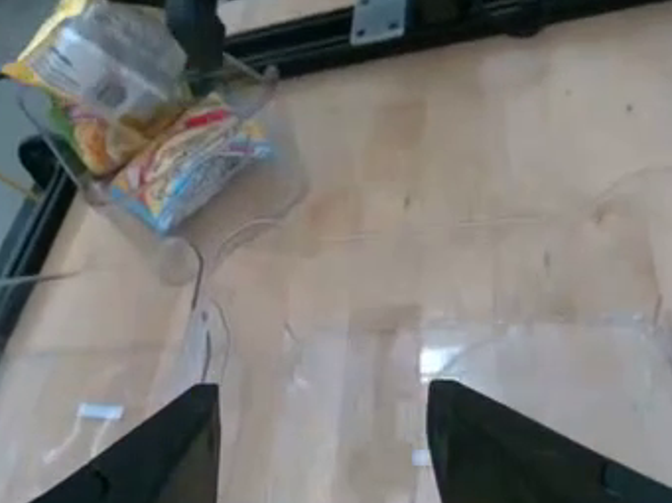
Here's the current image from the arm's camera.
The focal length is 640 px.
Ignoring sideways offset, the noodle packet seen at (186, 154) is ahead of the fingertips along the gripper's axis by 0.411 m.
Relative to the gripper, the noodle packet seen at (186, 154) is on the left.
